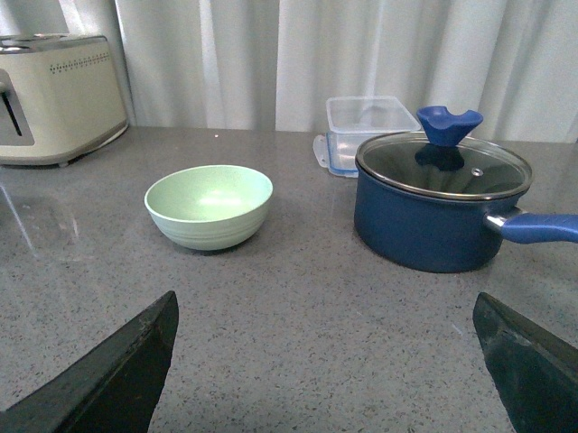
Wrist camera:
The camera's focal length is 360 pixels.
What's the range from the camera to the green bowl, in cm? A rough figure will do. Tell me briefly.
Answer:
In this image, the depth of the green bowl is roughly 43 centimetres.
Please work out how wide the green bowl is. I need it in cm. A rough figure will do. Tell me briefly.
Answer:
The breadth of the green bowl is about 12 centimetres.
